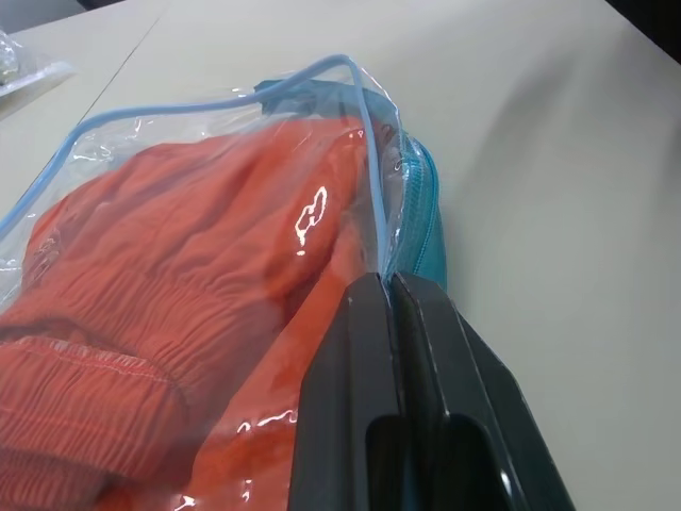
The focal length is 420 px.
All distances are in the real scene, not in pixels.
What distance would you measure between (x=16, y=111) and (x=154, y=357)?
0.48 m

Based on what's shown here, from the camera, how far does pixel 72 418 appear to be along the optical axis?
0.10 metres

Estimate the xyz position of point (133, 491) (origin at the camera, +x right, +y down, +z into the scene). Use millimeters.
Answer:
(-51, 57, 102)

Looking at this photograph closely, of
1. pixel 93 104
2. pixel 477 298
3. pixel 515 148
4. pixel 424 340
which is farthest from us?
pixel 93 104

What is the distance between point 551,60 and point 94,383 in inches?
11.26

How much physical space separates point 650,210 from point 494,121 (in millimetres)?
92

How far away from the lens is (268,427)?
0.10 m

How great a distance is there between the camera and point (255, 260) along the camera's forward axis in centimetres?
12.6

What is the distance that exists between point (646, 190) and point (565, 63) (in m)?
0.12

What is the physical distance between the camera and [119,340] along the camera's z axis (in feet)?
0.39

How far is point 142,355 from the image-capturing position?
0.372 feet

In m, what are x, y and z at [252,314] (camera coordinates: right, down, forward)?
(-0.024, 0.016, 0.117)

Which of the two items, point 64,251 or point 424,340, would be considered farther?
point 64,251

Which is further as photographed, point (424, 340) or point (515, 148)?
point (515, 148)

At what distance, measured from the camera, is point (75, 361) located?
0.11m

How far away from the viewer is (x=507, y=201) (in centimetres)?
18.8

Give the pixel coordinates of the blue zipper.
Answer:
(425, 229)

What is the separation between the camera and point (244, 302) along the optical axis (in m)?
0.12
